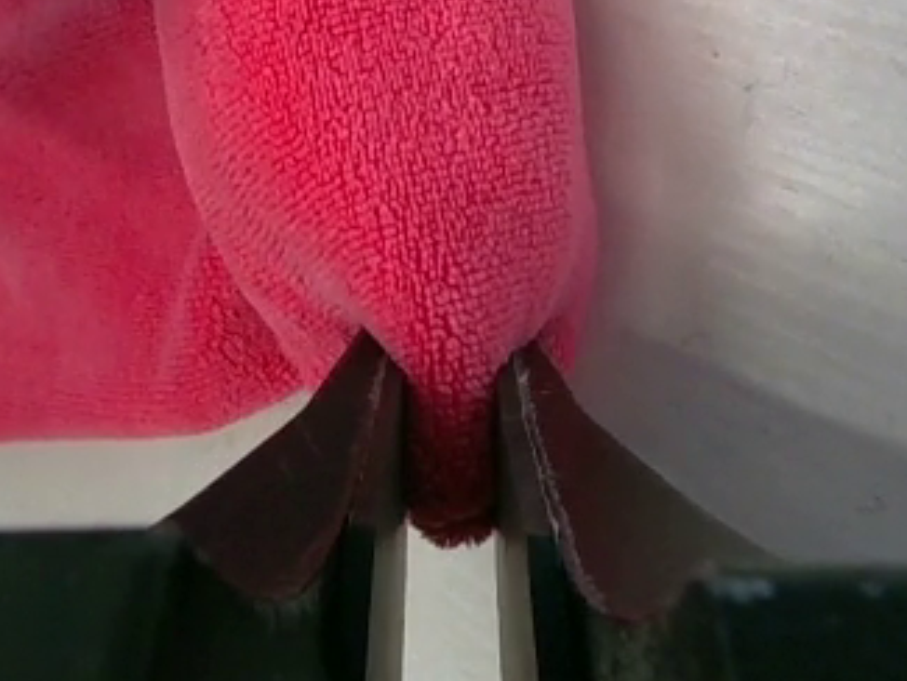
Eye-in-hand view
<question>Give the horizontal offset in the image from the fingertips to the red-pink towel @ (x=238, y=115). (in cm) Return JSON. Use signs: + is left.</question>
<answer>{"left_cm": 2.7}</answer>
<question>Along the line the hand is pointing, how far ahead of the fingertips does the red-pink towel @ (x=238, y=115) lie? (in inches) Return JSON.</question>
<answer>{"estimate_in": 0.7}</answer>
